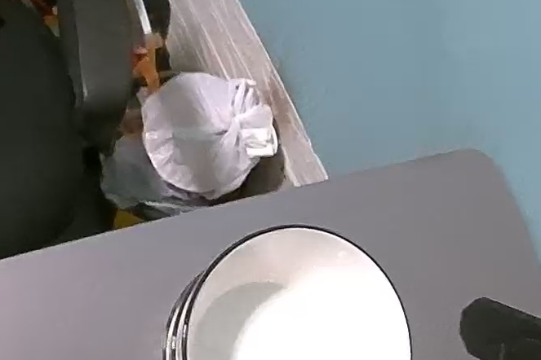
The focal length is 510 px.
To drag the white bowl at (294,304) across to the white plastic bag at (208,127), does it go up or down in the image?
Up
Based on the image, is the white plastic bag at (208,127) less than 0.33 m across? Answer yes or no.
Yes
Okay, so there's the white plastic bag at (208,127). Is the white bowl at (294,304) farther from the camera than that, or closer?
Closer
